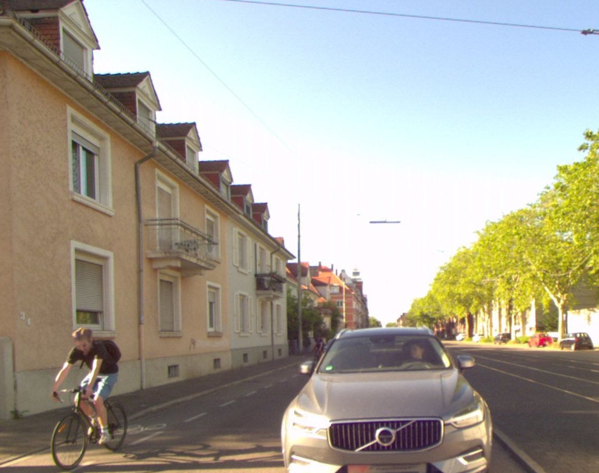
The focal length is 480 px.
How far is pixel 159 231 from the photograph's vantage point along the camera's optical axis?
17.3 metres

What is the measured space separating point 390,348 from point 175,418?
679cm

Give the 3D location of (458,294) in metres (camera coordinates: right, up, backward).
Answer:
(24.30, -8.38, -69.19)

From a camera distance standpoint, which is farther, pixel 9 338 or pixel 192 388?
pixel 192 388

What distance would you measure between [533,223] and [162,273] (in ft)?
123

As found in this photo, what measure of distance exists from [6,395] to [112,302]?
4115 mm

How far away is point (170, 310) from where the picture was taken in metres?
17.4

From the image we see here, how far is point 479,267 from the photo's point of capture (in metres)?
61.8

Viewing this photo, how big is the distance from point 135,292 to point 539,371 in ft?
45.8

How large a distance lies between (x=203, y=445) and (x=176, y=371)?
9777 millimetres

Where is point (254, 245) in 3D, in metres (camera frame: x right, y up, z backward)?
(-2.23, -0.65, -27.83)

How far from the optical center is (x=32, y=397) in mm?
10325

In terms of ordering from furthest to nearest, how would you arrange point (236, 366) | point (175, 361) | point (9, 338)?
point (236, 366)
point (175, 361)
point (9, 338)

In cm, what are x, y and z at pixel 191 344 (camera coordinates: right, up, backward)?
(-387, -404, -1824)

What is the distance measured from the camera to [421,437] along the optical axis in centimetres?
339

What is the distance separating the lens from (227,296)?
22573 millimetres

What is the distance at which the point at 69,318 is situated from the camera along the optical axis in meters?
11.9

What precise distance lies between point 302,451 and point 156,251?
13465 mm

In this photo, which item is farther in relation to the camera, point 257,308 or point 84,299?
point 257,308

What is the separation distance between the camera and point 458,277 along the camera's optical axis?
2861 inches

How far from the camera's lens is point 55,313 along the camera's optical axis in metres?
11.5

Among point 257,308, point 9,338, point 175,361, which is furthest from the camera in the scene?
point 257,308

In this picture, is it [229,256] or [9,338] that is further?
[229,256]
